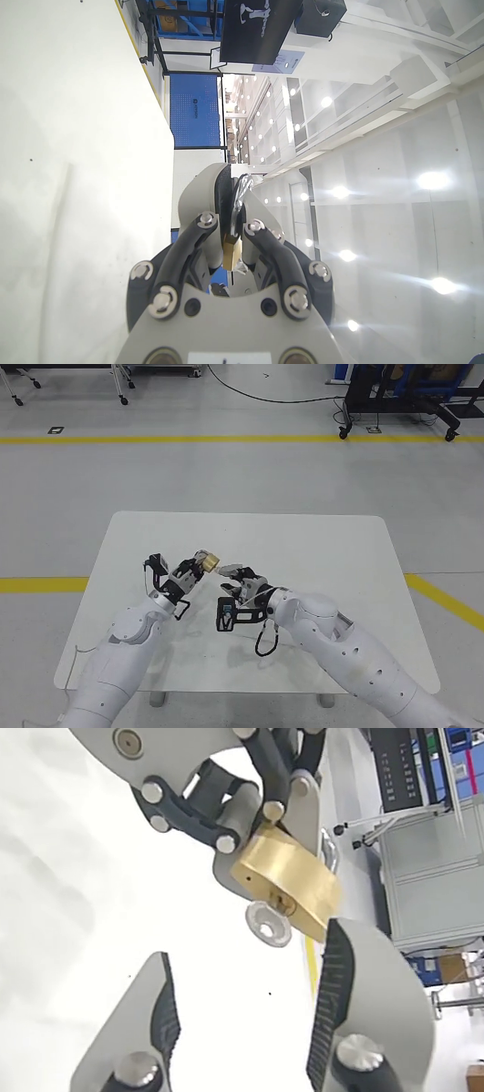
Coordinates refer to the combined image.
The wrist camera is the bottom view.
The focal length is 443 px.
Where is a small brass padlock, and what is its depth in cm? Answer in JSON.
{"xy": [292, 879], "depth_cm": 17.9}
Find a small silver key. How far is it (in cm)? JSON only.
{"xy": [267, 922], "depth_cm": 19.7}
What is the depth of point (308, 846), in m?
0.182
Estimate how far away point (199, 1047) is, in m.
0.344
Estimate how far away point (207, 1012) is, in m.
0.360
